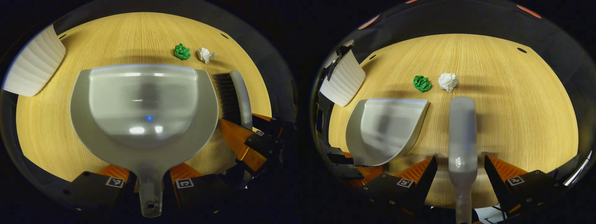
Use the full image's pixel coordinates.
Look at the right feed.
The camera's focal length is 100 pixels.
Input: Work out whether the surface at (455, 45) or the surface at (476, 84) is the more distant one.
Output: the surface at (455, 45)
Input: Work out whether the green paper ball at (421, 82) or the surface at (410, 169) is the more distant one.
Output: the green paper ball at (421, 82)
Input: Work out whether the pan at (385, 127) or the surface at (476, 54) is the more distant one.
Output: the surface at (476, 54)
Input: Work out whether the surface at (503, 137) or the surface at (419, 110) is the more distant one.
Output: the surface at (419, 110)
Input: How far is the surface at (436, 116) from me, looking through this camera?
Output: 7.1 inches
Input: If I drew a straight line from the green paper ball at (421, 82) to the surface at (410, 169), how long would it be?
Output: 7.1 inches
